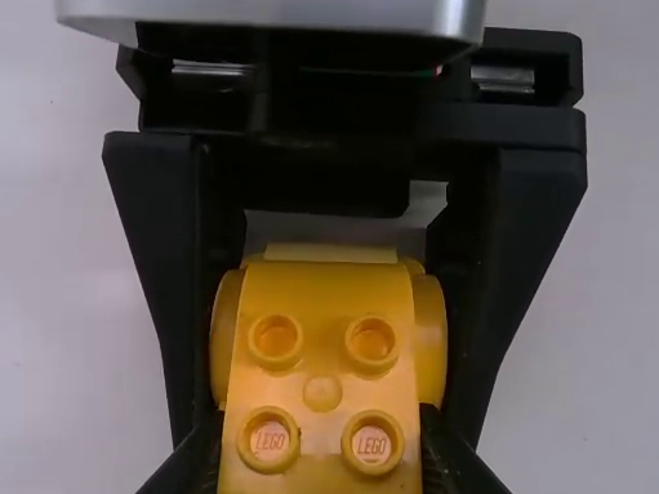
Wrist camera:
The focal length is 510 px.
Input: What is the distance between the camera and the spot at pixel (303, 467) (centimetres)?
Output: 7.8cm
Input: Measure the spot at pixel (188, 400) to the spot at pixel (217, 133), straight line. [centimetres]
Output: 5.5cm
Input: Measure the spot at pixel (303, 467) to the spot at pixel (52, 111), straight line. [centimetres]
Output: 18.1cm
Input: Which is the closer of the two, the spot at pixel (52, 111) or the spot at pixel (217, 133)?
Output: the spot at pixel (217, 133)
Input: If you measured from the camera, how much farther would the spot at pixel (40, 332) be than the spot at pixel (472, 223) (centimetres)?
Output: 4.5cm
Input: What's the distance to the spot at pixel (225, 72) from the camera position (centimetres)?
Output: 10.0cm
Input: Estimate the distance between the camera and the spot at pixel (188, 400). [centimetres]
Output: 10.4cm
